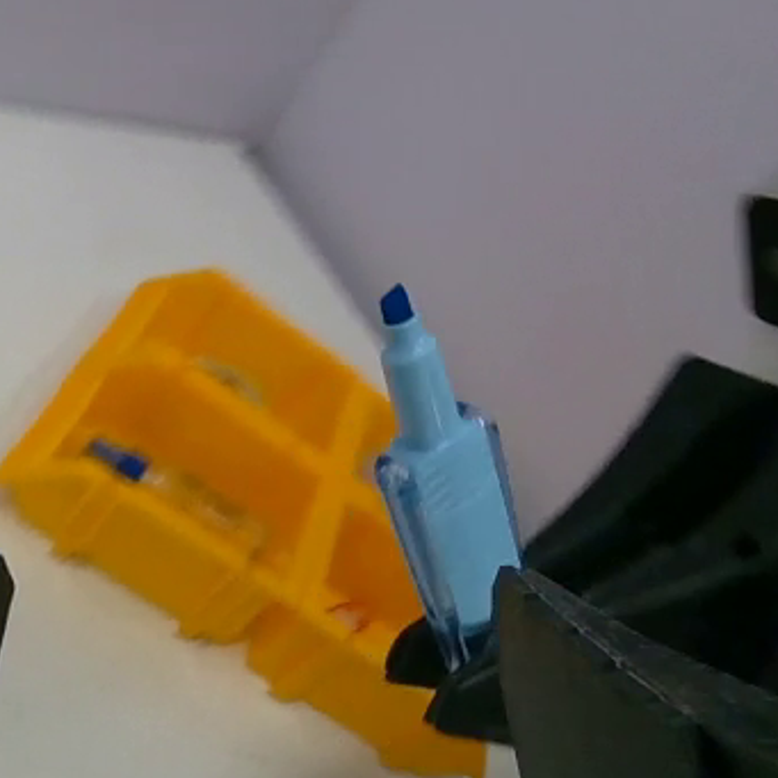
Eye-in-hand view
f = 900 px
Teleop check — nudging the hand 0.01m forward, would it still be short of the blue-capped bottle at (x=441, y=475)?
yes

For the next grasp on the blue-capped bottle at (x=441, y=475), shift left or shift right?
right

